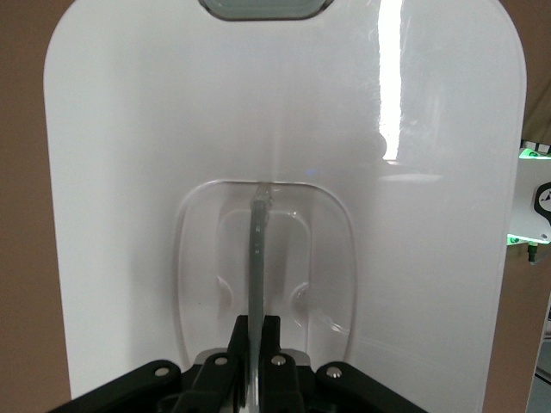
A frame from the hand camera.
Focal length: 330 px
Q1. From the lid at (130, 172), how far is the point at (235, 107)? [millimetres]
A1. 64 millimetres.

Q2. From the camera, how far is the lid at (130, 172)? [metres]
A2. 0.172 metres.

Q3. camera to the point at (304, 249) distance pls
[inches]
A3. 6.9 inches.

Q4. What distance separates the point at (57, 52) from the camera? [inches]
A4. 6.3 inches.

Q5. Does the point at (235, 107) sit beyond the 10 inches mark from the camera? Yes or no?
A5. No.

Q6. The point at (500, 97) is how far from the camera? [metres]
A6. 0.154 metres.

